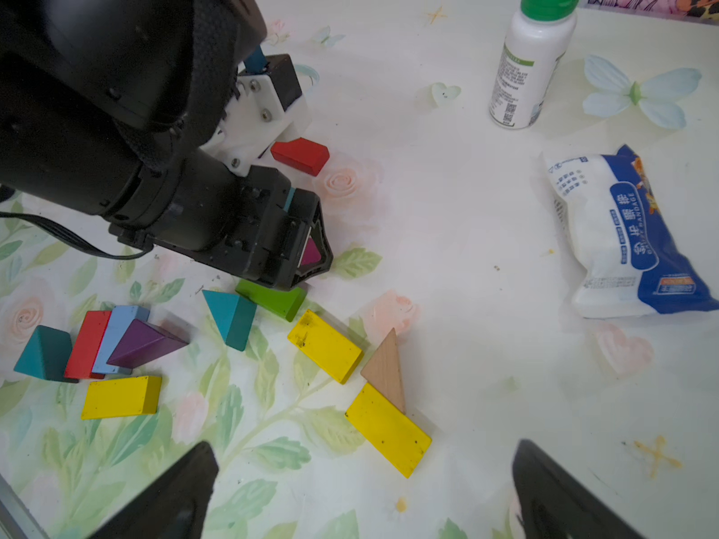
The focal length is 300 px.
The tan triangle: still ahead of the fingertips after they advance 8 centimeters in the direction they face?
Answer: yep
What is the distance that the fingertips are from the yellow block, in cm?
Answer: 13.2 centimeters
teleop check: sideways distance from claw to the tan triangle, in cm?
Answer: right 1.5 centimeters
